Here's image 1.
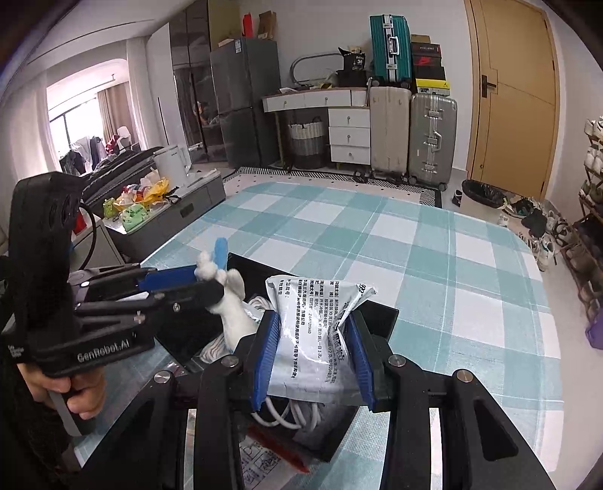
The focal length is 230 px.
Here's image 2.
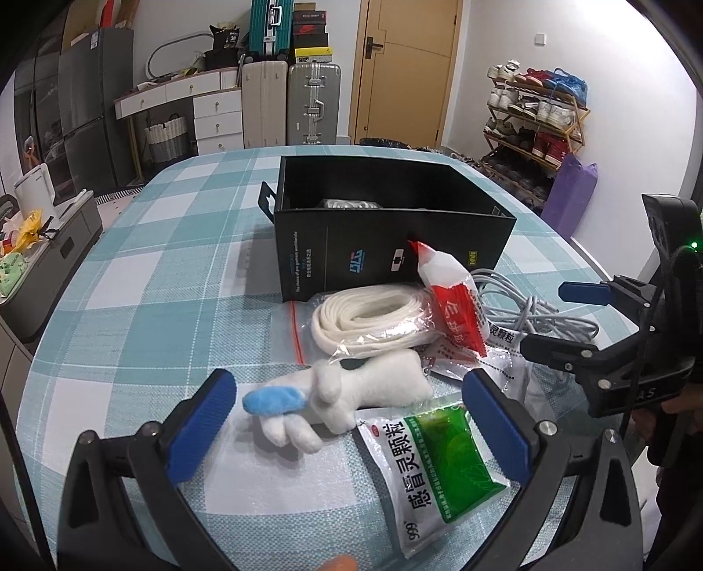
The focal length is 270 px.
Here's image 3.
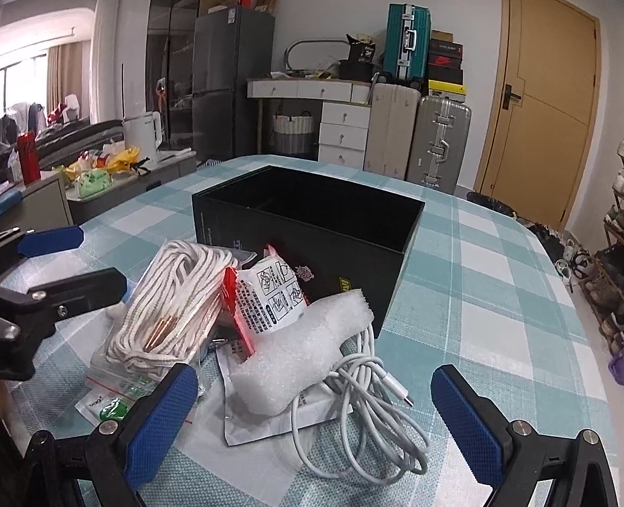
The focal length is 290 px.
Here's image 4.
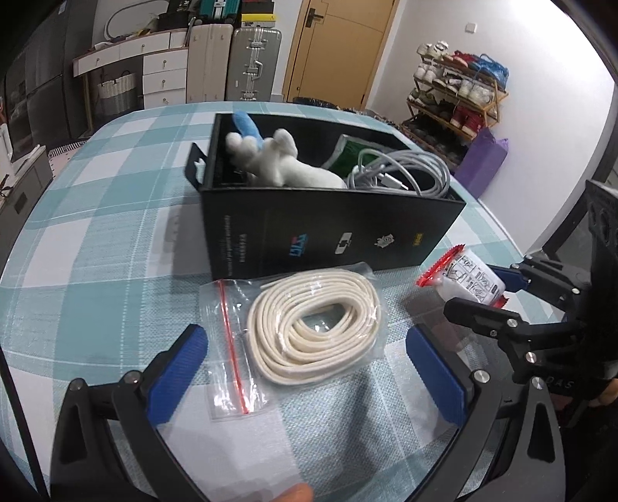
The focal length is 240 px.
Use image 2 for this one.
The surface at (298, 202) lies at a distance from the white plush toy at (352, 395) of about 198 mm.
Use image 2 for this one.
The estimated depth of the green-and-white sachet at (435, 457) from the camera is 108 mm.
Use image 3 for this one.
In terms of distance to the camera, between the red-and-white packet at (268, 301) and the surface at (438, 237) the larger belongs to the surface at (438, 237).
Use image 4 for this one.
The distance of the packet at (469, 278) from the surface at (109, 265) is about 259 mm.
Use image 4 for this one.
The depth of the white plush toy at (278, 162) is 143 mm.
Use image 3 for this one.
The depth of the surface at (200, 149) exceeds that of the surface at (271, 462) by 2261 mm.
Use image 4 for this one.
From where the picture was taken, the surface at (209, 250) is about 117 mm away.
